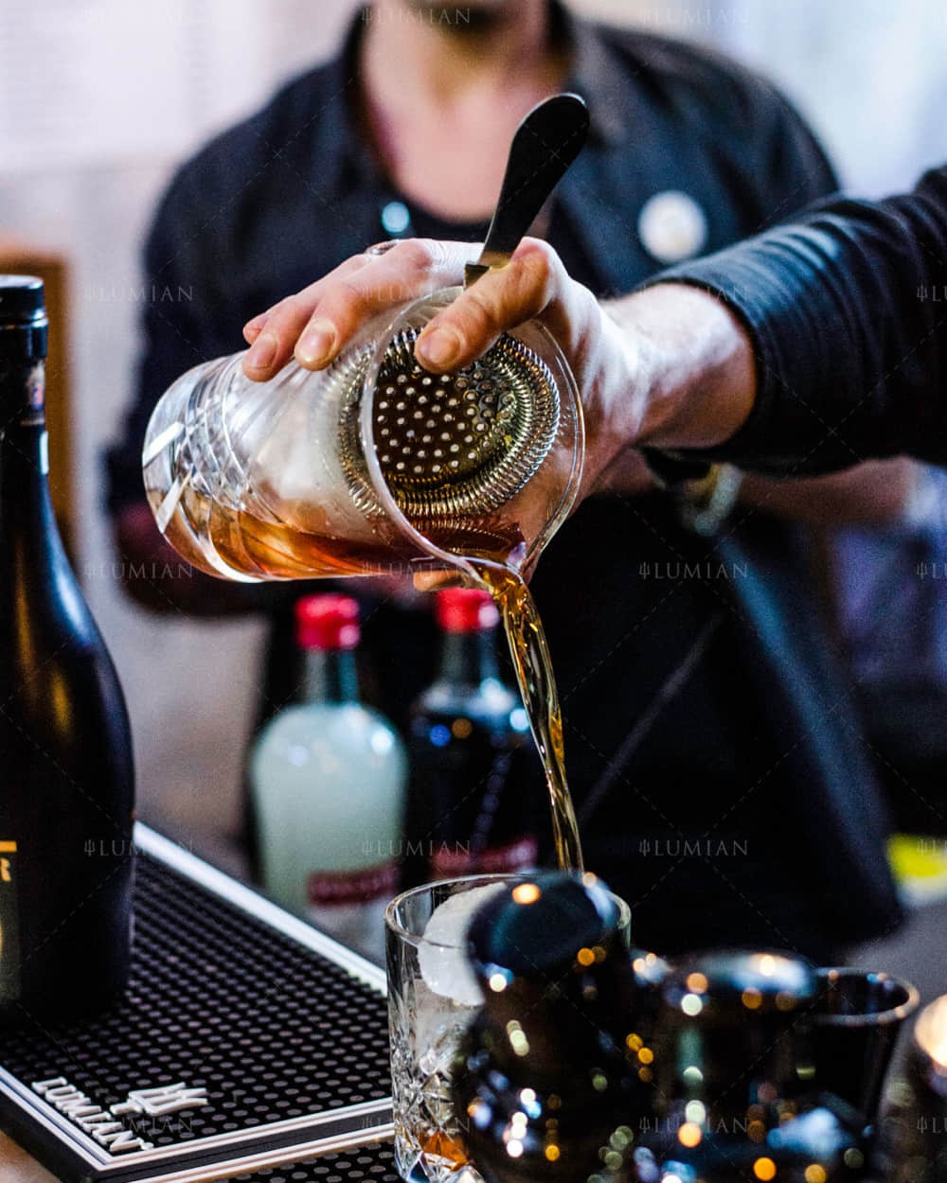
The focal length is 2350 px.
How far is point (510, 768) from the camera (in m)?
1.28
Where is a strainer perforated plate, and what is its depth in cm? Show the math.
Position in the image: (453, 430)
Endpoints: (344, 455), (559, 403)
Span in the image = √((559 − 344)² + (455 − 403)²) = 221 px
Actual span ≈ 8.3 cm
Depth = focal length × actual span ÷ span in the image = 2350 × 8.3 ÷ 221 = 88.3 cm
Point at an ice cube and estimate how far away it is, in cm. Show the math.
Position in the image: (453, 946)
Endpoints: (444, 997), (463, 891)
Span in the image = √((463 − 444)² + (997 − 891)²) = 108 px
Actual span ≈ 3.4 cm
Depth = focal length × actual span ÷ span in the image = 2350 × 3.4 ÷ 108 = 74.0 cm
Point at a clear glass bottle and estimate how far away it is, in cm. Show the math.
Position in the image: (331, 786)
Endpoints: (321, 595), (339, 940)
Span in the image = √((339 − 321)² + (940 − 595)²) = 345 px
Actual span ≈ 18.1 cm
Depth = focal length × actual span ÷ span in the image = 2350 × 18.1 ÷ 345 = 123.3 cm
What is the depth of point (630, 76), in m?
1.64
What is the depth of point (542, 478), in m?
0.89
